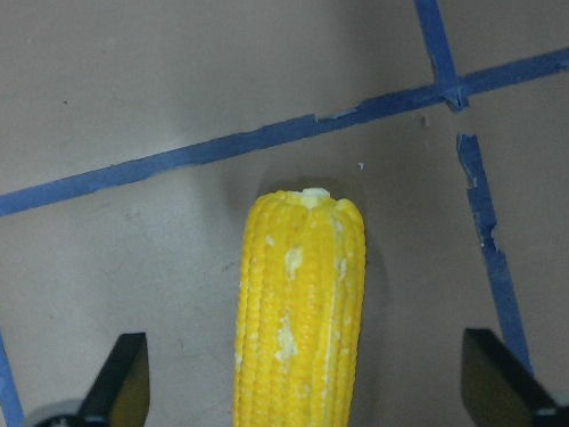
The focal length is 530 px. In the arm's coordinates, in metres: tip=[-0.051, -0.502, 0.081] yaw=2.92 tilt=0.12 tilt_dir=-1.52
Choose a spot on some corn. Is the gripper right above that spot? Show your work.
Corn: at (304, 249)
Spot straight below the gripper: (297, 307)
Gap right in the image ≈ 0.003 m
Gap up in the image ≈ 0.021 m
Image right, in the arm's axes = (cos(yaw), sin(yaw)) = (cos(2.92), sin(2.92)) = (-0.976, 0.220)
Image up, in the arm's axes = (-sin(yaw), cos(yaw)) = (-0.220, -0.976)
Move = gap right · image right + gap up · image up = 0.003 · (-0.976, 0.220) + 0.021 · (-0.220, -0.976) = (-0.008, -0.020) m
New position = tip + move = (-0.051, -0.502) + (-0.008, -0.020) = (-0.059, -0.522) m
Length of the move = √((-0.008)² + (-0.020)²) = 0.022 m
Lined up (within 0.02 m)? 0.022 ≥ 0.02, so no
